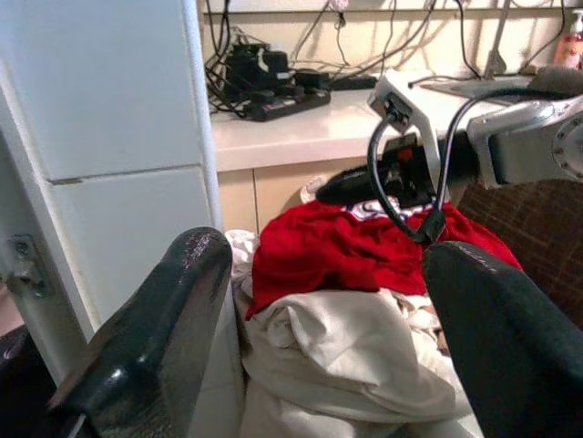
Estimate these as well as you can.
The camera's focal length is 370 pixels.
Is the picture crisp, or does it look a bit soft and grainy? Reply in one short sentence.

It looks a bit soft and grainy.

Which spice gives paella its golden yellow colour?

Saffron

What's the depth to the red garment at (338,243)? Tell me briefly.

The camera is 44.9 centimetres from the red garment at (338,243).

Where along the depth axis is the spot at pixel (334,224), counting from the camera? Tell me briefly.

Estimated at 47.7 centimetres.

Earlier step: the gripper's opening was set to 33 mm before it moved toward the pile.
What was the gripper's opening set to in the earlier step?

33 mm

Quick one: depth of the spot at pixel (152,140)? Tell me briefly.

Looks like 29.0 centimetres.

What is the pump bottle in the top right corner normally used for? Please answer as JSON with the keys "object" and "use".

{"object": "pump bottle", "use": "dispensing a liquid, such as soap or lotion"}

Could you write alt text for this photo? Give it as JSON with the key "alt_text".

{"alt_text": "A robot arm reaches over a pile of red and white fabric beside a white counter with tangled black cables."}

